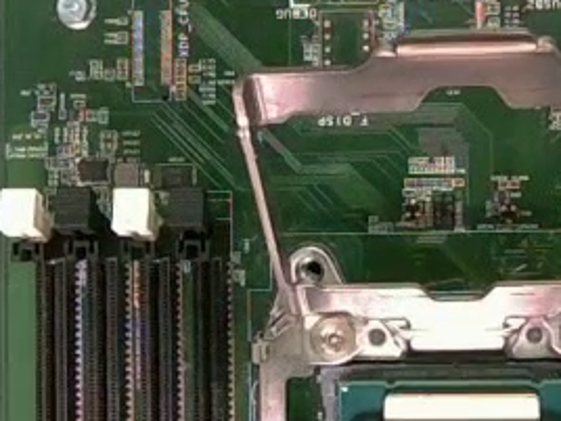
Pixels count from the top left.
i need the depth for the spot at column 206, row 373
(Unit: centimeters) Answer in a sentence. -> The spot at column 206, row 373 lies at roughly 16.5 cm from the camera.
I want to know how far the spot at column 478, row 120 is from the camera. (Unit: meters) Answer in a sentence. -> The depth of the spot at column 478, row 120 is 0.157 m.
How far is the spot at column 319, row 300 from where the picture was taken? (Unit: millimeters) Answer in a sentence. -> Looking through the camera, the spot at column 319, row 300 is about 159 mm away.
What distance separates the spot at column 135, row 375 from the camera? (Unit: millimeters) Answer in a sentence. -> The spot at column 135, row 375 appears at a camera distance of 167 mm.
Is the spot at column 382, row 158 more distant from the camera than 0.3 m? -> No
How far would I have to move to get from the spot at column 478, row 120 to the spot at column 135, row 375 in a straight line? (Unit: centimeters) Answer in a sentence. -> The straight-line distance between the spot at column 478, row 120 and the spot at column 135, row 375 is 8.3 cm.
